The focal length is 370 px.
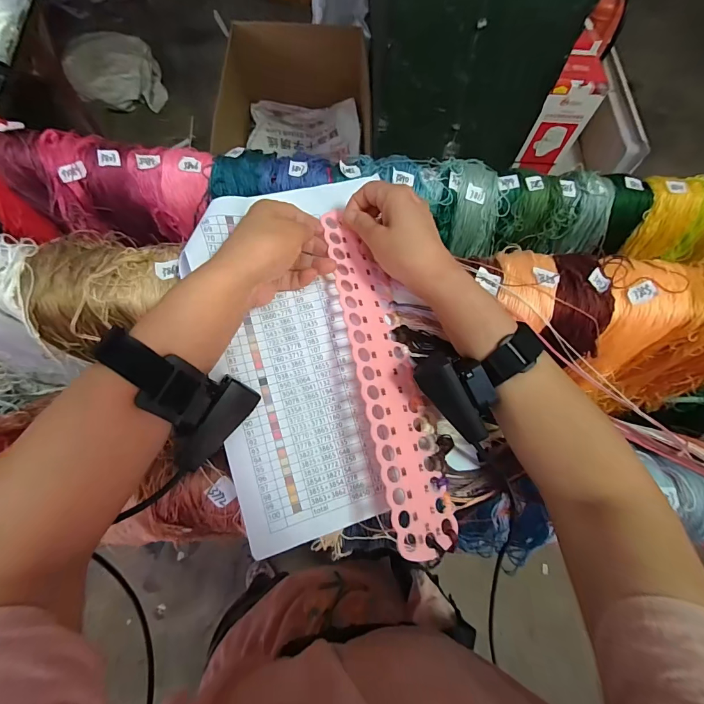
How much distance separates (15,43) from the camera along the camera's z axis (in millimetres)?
964

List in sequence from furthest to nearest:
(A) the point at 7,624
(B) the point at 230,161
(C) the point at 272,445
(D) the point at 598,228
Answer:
(D) the point at 598,228 → (B) the point at 230,161 → (C) the point at 272,445 → (A) the point at 7,624

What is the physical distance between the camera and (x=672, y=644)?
0.608ft

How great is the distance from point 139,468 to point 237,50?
4.761 feet

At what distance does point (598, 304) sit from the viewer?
342mm

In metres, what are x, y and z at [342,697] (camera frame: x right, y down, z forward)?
(-0.006, 0.203, 0.218)

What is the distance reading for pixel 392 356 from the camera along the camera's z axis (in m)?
0.315

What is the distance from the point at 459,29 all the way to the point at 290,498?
87.3 centimetres

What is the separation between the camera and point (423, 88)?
0.805 m

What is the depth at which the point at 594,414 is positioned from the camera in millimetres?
253

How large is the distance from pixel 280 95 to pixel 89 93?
0.870 metres

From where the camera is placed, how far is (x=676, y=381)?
467 mm

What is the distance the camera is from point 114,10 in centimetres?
186.1

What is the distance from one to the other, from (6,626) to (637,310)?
48.1 cm

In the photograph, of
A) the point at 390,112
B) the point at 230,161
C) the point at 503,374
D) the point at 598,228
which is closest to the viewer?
the point at 503,374

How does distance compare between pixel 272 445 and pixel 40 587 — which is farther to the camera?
pixel 272 445

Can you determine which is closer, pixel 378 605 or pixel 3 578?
pixel 3 578

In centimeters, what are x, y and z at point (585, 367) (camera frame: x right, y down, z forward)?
(23.0, 1.5, 36.5)

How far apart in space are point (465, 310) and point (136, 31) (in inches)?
94.12

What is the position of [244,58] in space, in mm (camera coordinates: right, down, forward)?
(-354, -970, 1225)

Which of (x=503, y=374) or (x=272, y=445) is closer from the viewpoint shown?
(x=503, y=374)

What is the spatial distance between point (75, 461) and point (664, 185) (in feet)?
2.269

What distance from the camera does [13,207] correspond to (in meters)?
0.455
